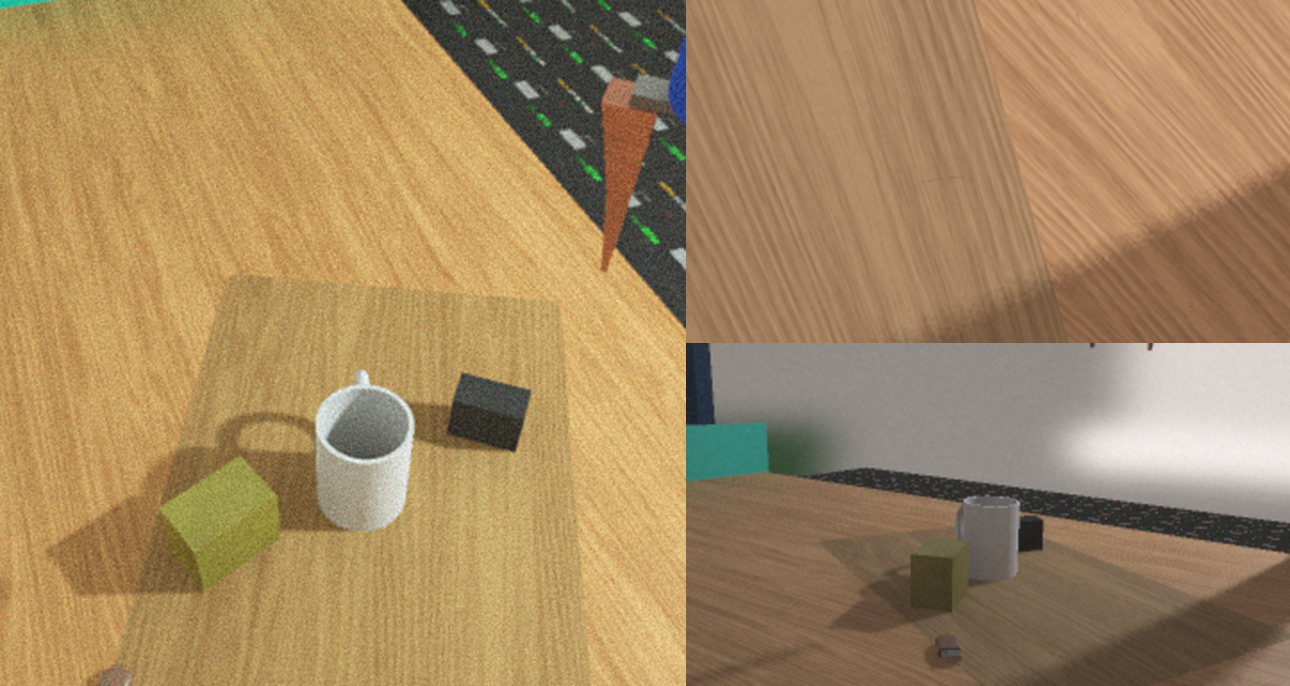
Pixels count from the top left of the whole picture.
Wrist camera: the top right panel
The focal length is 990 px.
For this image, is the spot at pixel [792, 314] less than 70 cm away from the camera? yes
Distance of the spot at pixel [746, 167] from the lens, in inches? around 15.1 in
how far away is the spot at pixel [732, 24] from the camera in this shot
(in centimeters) around 36.0 cm
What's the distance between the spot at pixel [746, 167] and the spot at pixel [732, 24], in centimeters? around 5.8 cm
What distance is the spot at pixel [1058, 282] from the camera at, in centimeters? around 41.9 cm
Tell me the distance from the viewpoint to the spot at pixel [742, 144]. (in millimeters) around 381 mm
